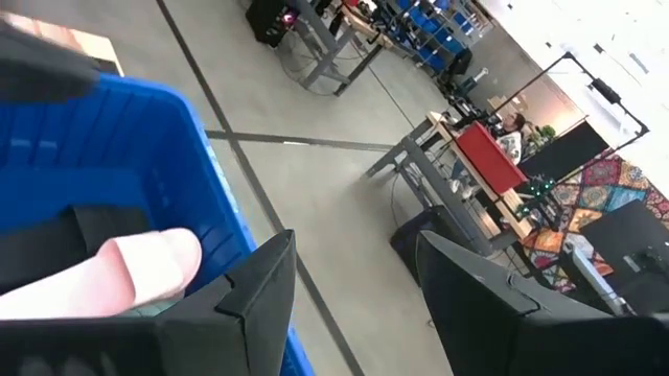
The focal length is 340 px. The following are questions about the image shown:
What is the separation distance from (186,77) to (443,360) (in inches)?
105.46

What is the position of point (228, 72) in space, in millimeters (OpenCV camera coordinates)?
(-854, -928, 2805)

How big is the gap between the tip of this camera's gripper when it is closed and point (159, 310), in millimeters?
408

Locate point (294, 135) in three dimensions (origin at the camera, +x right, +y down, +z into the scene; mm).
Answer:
(-320, -422, 2891)

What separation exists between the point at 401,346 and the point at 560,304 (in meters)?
2.367

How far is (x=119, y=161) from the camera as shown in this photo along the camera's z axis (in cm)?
62.0

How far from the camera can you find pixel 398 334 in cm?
222.5

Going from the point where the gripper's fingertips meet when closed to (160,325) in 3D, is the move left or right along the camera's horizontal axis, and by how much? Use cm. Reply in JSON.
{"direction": "left", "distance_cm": 2.8}

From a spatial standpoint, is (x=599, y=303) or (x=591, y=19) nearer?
(x=599, y=303)

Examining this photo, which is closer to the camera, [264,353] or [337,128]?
[264,353]

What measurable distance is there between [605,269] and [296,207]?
235.2 cm

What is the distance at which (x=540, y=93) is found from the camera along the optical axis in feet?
15.395

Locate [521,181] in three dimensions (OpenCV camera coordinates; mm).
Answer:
(1371, -29, 2465)

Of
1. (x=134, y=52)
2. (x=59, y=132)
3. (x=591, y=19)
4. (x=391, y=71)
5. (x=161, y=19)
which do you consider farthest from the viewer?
(x=391, y=71)

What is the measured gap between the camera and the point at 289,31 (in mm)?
3675

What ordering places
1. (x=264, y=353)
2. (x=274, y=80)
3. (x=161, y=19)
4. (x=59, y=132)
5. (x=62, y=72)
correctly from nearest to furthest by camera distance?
(x=264, y=353), (x=62, y=72), (x=59, y=132), (x=161, y=19), (x=274, y=80)

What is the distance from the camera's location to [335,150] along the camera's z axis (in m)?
3.237

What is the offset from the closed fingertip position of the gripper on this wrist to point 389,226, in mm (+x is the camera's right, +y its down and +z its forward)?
(493, 342, 2908)

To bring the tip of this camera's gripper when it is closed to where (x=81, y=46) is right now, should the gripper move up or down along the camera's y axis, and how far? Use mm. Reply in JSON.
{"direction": "up", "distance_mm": 329}

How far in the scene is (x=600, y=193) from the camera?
3623mm

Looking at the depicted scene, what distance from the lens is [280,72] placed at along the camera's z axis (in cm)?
346.1

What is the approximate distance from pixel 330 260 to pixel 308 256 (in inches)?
7.25

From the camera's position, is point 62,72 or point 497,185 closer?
point 62,72

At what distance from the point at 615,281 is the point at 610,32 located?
353.9 centimetres

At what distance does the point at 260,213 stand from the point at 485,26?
18.222ft

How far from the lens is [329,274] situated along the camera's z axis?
215.2cm

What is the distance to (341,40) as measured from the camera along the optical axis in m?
3.301
